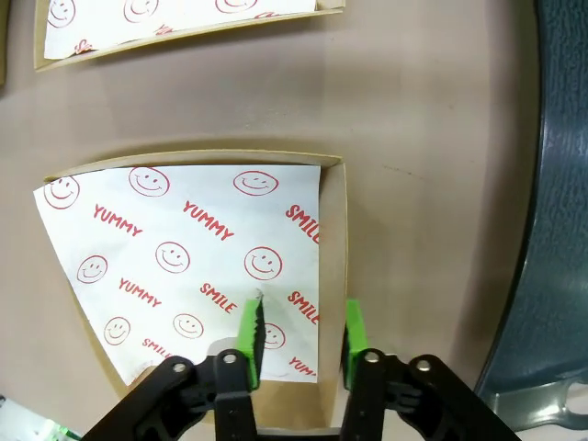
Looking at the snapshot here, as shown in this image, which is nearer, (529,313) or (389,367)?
(389,367)

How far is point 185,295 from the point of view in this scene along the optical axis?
0.546ft

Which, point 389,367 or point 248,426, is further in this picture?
point 389,367

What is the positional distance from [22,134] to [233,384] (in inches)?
7.34

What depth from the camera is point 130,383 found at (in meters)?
0.177

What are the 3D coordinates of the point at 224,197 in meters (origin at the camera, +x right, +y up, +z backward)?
(-0.030, 0.013, -0.140)

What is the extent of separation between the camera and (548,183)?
4.86 inches

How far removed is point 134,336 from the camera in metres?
0.172

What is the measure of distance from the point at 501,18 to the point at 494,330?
0.163m

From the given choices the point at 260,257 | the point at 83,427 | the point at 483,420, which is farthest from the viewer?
the point at 83,427

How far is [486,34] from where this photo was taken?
11.1cm

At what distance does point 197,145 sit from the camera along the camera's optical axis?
14.1 cm

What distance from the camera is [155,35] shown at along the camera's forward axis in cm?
11.8

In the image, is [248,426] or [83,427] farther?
[83,427]

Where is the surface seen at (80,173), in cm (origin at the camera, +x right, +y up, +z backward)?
(-9.5, 2.5, -12.5)

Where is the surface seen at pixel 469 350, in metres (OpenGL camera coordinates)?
(0.102, -0.071, -0.167)

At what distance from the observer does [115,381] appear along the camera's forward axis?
0.562 feet

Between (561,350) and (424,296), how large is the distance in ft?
0.391

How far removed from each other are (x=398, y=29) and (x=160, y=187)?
121mm

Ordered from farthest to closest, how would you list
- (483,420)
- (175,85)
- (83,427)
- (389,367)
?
(83,427) → (175,85) → (389,367) → (483,420)

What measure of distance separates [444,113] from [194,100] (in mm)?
108

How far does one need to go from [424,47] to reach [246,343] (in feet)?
0.445

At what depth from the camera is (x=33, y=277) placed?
18.2 centimetres
